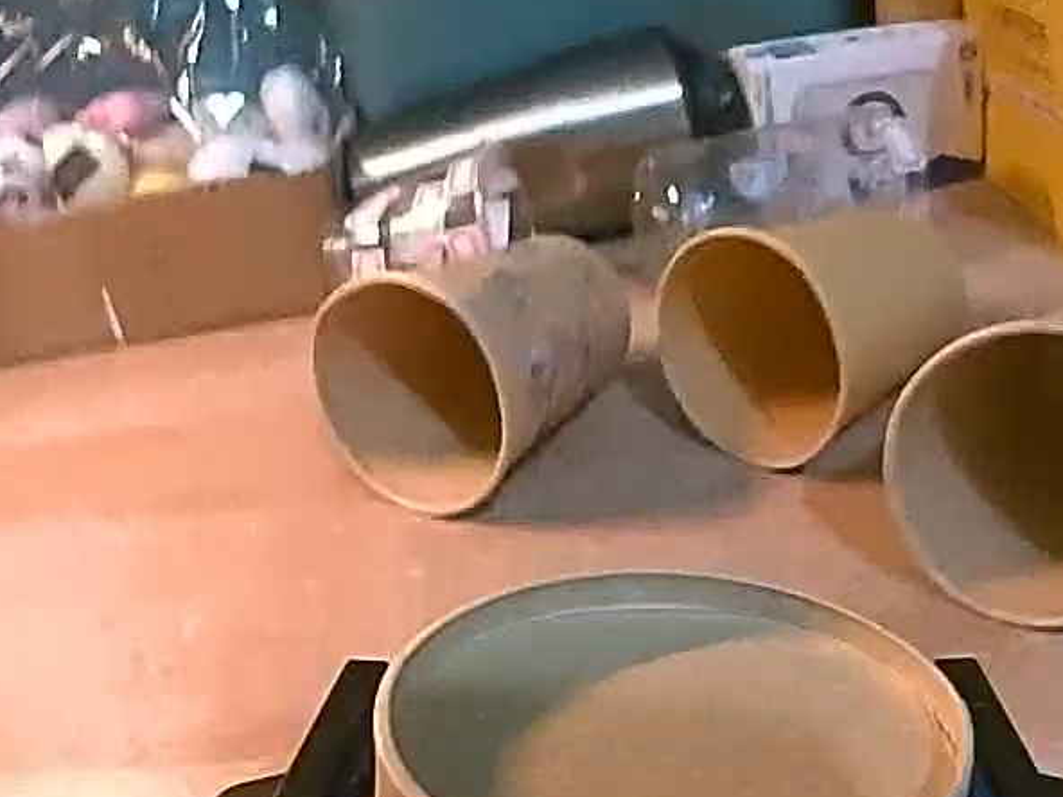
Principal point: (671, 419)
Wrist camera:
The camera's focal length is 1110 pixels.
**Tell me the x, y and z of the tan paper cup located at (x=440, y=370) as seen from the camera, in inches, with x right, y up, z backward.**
-2.6, 0.3, -13.0

